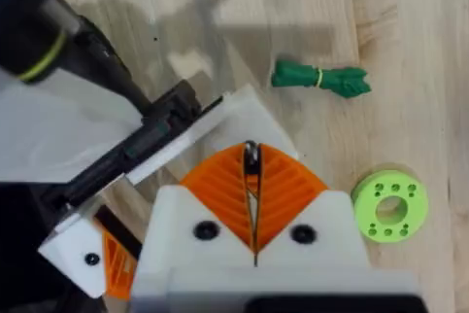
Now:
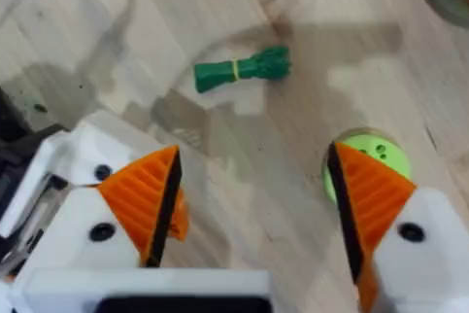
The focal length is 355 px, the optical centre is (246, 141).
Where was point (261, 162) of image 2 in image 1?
hidden
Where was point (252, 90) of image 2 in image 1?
[319, 100]
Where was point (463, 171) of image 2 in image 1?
[461, 225]
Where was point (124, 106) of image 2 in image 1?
[193, 73]
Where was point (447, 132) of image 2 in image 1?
[462, 189]
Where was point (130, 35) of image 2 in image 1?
[226, 7]
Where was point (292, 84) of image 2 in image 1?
[356, 106]
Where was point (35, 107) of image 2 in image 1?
hidden
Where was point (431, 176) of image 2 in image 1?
[436, 222]
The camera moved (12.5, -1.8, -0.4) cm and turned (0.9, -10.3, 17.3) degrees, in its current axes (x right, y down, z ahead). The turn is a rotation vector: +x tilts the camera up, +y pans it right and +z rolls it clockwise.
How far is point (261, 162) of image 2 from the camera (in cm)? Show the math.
Match in image 1: hidden, so can't triangulate
Estimated depth ≈ 39.8 cm
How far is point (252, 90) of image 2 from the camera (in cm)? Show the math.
Match in image 1: (319, 100)
Lens distortion: small
Without the rotation = (319, 100) rotated by (-0.9, 10.3, -17.3) degrees = (372, 73)
Disparity in x = 372 - 252 = 120 px
Pixels from centre = 372 - 246 = 126 px
Depth = (focal length × move right - pixels from centre × move ahead) / disparity = (355 × 12.5 - 126 × (-0.4)) / 120 = (4437.5 - (-50.4)) / 120 = 4487.9 / 120 = 37.4 cm
